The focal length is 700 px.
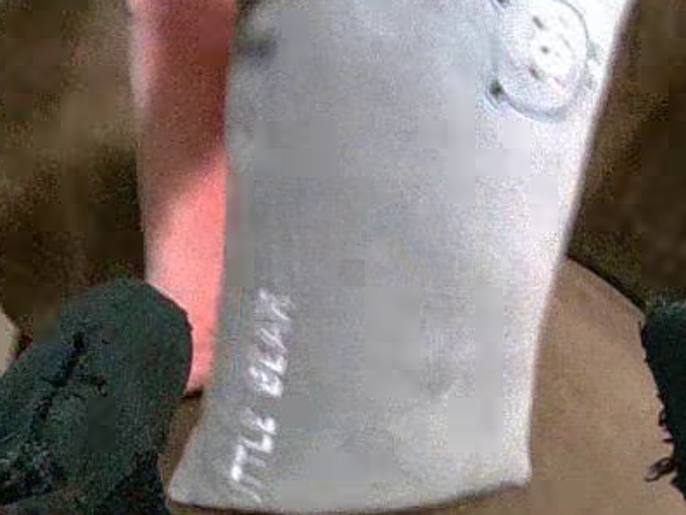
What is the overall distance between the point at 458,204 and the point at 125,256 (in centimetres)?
28.9

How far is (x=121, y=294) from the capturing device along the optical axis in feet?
0.311

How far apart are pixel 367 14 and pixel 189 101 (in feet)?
0.535

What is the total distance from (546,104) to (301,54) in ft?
0.529

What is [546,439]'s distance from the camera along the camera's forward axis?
583 millimetres

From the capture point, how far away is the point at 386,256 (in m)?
0.444

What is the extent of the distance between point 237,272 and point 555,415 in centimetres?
31.0

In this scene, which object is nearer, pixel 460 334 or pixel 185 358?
pixel 185 358

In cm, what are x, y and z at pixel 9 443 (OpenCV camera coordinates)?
(-3.0, 1.7, 6.4)

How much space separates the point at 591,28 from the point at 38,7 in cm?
39.2

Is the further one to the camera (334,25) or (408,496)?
(408,496)

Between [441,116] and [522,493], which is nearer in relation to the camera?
[441,116]

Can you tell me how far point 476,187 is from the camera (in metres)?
0.443

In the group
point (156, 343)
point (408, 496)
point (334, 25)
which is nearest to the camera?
point (156, 343)

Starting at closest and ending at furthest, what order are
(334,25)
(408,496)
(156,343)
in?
(156,343), (334,25), (408,496)

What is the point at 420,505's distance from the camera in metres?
0.517

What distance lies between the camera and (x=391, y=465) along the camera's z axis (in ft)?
1.623

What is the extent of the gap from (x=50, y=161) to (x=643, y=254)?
58.8cm

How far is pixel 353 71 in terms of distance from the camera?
421 mm

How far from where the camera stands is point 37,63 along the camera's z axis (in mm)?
527

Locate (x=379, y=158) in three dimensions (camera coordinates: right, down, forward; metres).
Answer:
(0.022, -0.060, 0.431)

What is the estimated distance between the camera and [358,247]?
0.444 metres

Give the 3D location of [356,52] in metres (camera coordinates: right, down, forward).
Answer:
(0.008, -0.121, 0.418)
